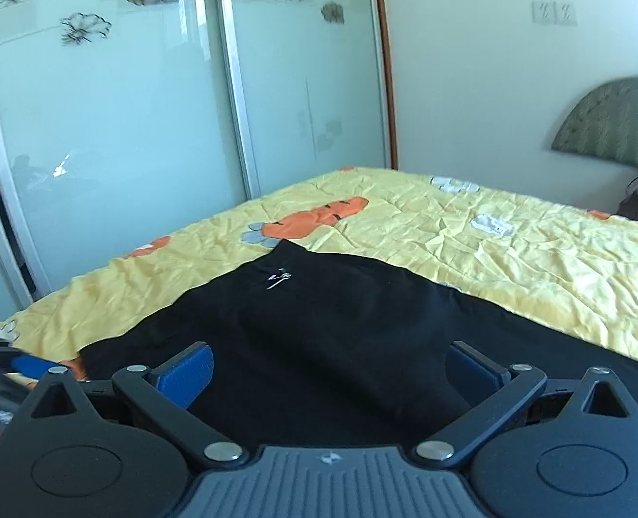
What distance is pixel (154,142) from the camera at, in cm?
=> 92 cm.
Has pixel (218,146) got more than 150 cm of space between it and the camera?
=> No.
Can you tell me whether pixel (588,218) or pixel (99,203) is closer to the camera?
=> Pixel (588,218).
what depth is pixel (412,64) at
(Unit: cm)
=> 143 cm.
